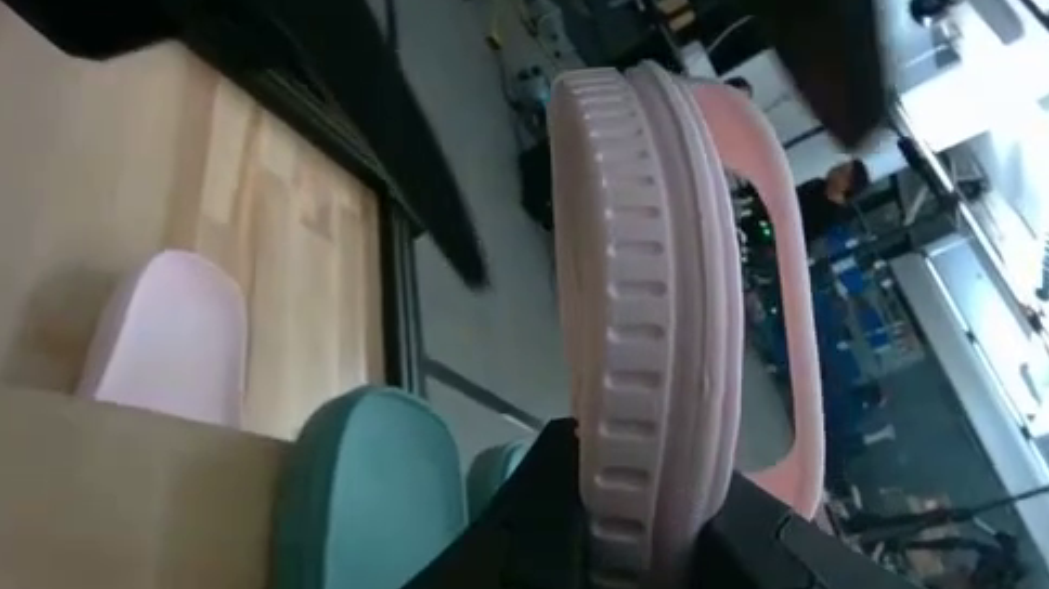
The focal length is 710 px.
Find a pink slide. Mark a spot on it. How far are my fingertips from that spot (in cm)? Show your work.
Where the fingertips would meet: pixel (632, 452), depth ≈ 10.9 cm
Pink slide: pixel (165, 358), depth ≈ 38.4 cm
Ahead = object depth - fingertip depth = 38.4 - 10.9 = 27.5 cm
Right of the fingertips ≈ -22.6 cm
Down from the fingertips ≈ -0.4 cm
Straight-line distance = √(ahead² + right² + down²) = √(27.5² + (-22.6)² + (-0.4)²) = 35.6 cm
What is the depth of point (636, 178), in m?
0.084
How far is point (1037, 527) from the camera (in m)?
4.024
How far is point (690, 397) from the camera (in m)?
0.076
